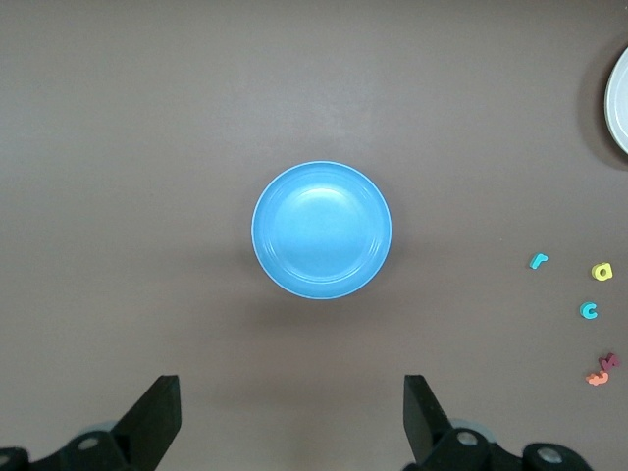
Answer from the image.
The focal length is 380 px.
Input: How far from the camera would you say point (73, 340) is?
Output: 59 centimetres
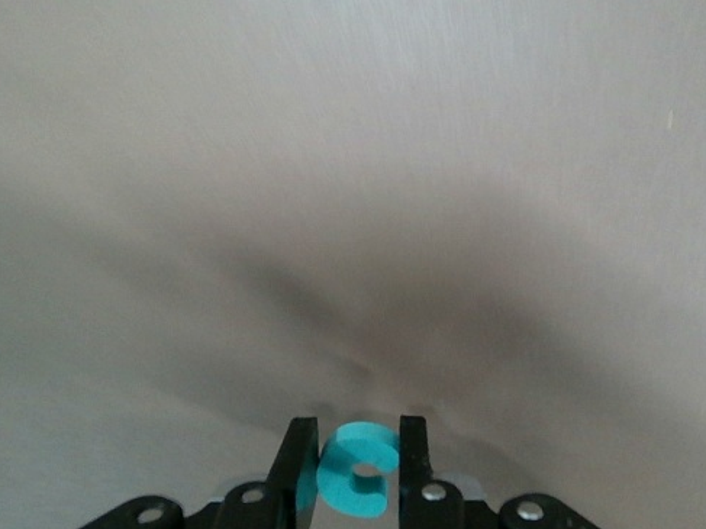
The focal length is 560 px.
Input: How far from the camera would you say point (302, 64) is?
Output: 16 centimetres
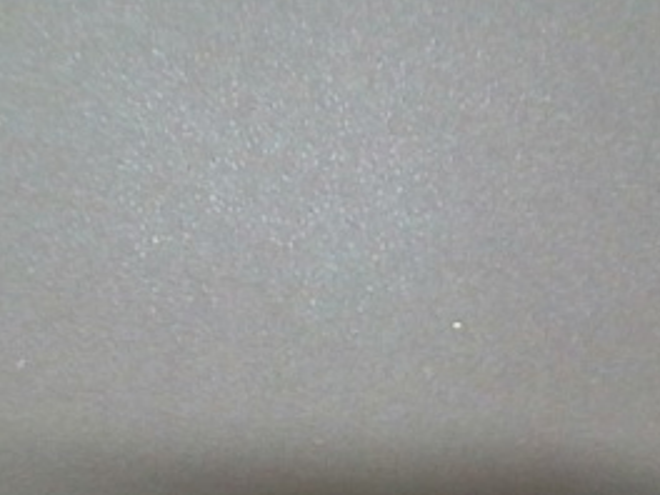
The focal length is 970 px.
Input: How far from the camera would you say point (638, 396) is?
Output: 15 centimetres
